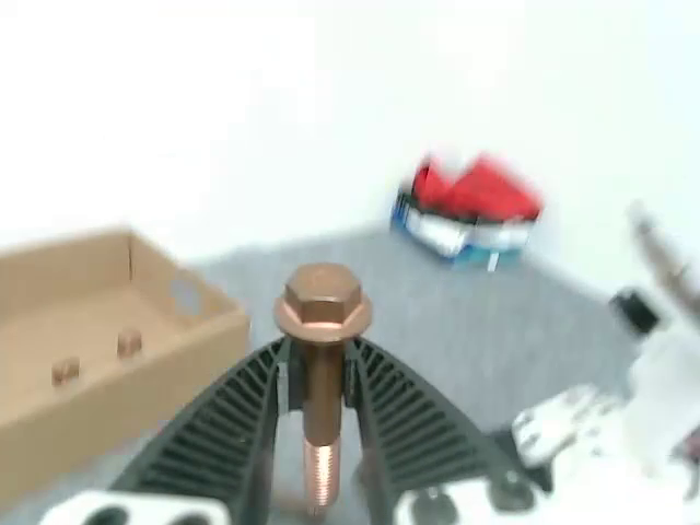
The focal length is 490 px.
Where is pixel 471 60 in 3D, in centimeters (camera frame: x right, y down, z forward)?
(19.0, -30.9, 75.6)

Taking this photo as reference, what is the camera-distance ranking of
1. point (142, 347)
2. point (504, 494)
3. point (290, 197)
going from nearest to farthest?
point (504, 494), point (142, 347), point (290, 197)

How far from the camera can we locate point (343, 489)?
0.351 metres

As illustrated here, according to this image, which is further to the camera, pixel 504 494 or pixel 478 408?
pixel 478 408

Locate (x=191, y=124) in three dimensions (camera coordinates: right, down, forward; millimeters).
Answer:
(-164, -147, 522)

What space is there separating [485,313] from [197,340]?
37.7 centimetres

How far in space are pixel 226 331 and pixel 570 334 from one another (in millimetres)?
431

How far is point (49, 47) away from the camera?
1.353ft

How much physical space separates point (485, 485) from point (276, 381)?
55mm

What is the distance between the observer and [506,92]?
76.1 cm

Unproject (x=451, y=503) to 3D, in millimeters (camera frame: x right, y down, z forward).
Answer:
(15, 34, 71)

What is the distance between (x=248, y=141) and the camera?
575 millimetres

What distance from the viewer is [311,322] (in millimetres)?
98

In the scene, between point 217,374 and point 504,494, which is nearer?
point 504,494

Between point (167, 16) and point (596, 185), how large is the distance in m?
0.570

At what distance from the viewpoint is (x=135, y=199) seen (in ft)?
1.708

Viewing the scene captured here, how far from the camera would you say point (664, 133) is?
60.7 cm

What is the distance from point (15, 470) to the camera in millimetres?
286

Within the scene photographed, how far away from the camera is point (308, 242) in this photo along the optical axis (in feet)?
2.276

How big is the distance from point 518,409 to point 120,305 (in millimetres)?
394

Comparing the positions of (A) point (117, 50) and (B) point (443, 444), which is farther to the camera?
(A) point (117, 50)

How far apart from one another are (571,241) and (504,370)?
304mm

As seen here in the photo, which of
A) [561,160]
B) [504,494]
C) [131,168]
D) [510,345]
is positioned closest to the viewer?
[504,494]
